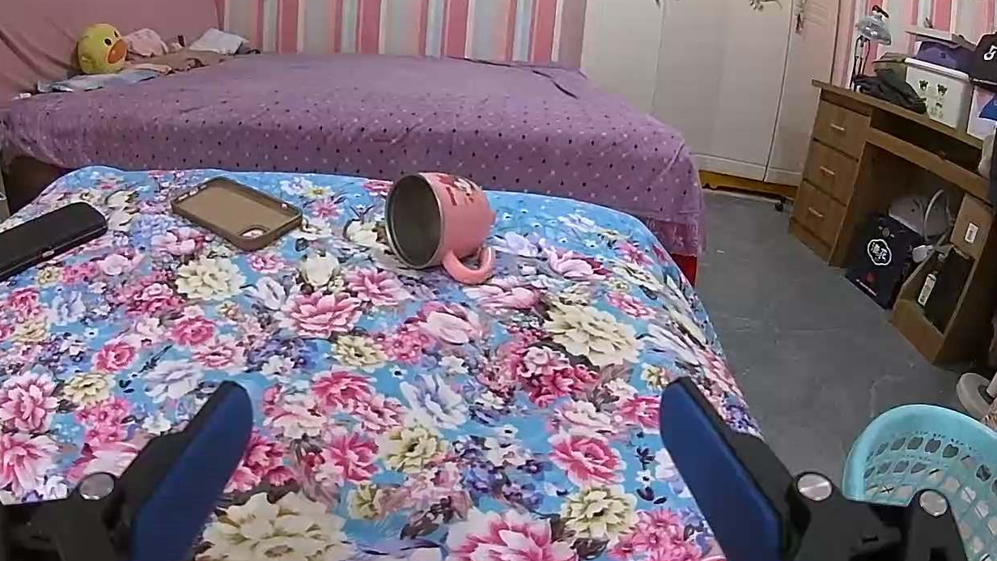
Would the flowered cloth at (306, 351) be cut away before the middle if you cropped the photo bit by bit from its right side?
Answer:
no
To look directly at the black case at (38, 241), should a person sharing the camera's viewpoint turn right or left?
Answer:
left
